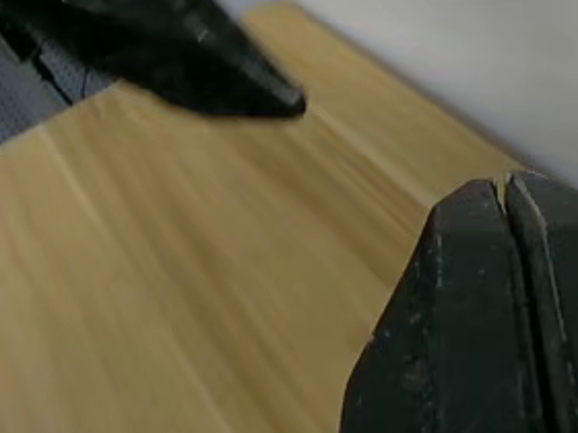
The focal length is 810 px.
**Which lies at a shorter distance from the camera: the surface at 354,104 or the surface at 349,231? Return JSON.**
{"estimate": "surface at 349,231"}

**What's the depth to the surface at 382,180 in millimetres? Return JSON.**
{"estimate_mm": 438}

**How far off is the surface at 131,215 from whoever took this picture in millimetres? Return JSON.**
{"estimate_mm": 486}

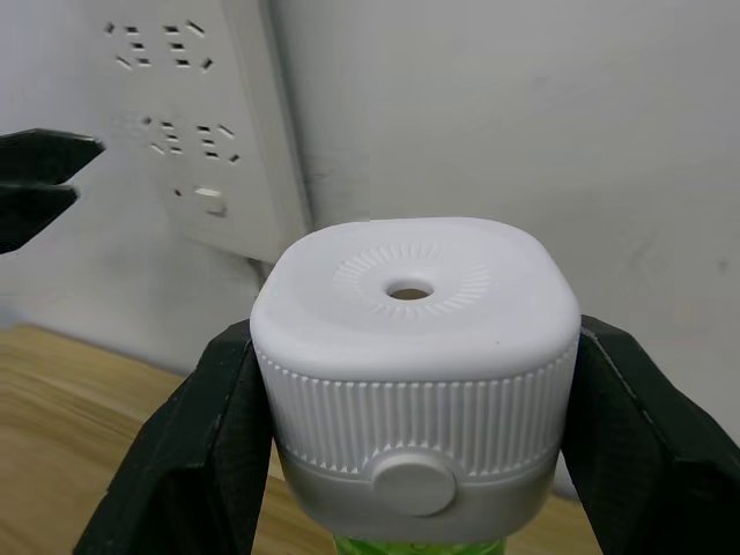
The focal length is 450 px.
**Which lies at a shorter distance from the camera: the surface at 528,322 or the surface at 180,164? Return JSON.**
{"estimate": "surface at 528,322"}

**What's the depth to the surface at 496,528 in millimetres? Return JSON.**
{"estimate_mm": 74}

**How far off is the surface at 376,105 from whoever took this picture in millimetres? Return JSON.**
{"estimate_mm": 204}

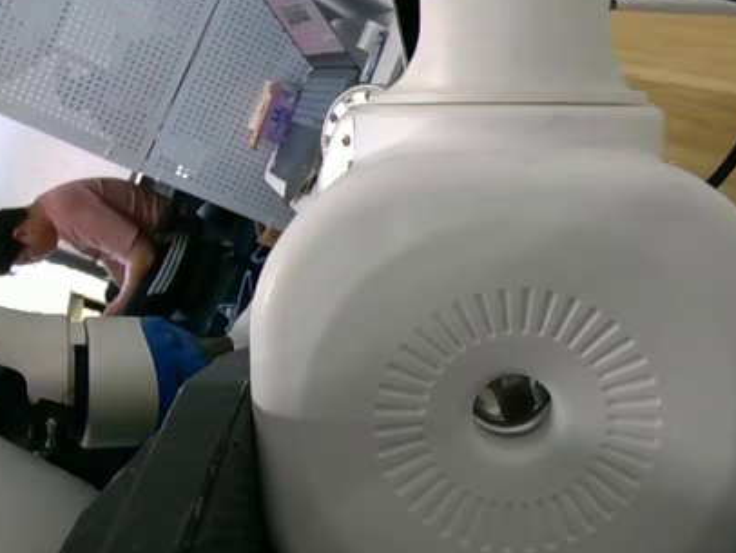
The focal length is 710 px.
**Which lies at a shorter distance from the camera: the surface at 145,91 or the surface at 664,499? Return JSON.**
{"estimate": "surface at 664,499"}

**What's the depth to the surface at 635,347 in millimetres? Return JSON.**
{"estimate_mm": 69}

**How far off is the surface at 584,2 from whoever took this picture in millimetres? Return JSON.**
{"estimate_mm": 73}

